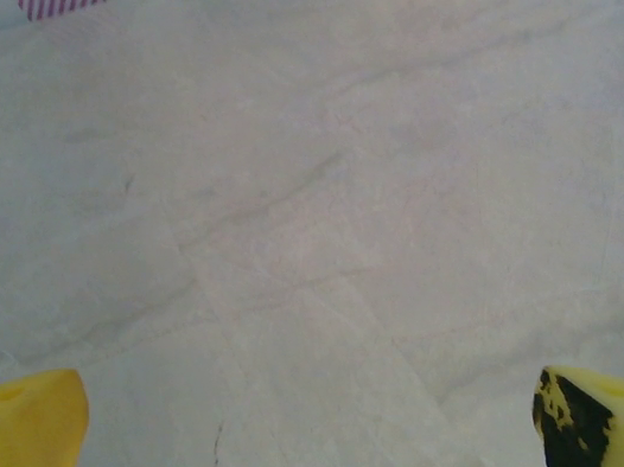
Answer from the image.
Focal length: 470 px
- If I drew a straight line from point (481, 263) to point (259, 8), how long would it be, in cm?
= 25.8
- Work out whether point (491, 420) or point (259, 8) is the more distant one.
= point (259, 8)
- How much distance separates the camera from point (273, 256), in cm?
= 21.6
- How much distance separates the camera from point (590, 449), in cm?
= 7.9
- I need to know which is nearer the camera, point (433, 80) or point (453, 191).
= point (453, 191)
- Compute the depth of point (481, 263) in camera coordinates. Measure in cm.
= 19.0
- Give the 3D distance separating point (273, 256) and point (453, 191). Measure in cm.
= 8.7
